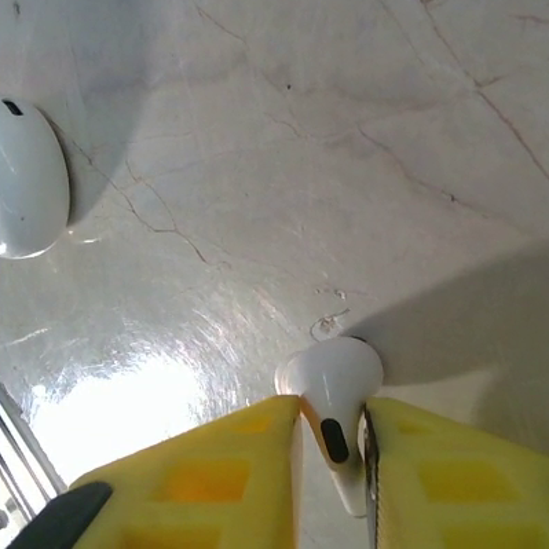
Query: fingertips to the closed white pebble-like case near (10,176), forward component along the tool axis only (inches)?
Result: About 2.7 in.
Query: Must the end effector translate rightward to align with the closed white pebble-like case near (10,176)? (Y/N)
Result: N.
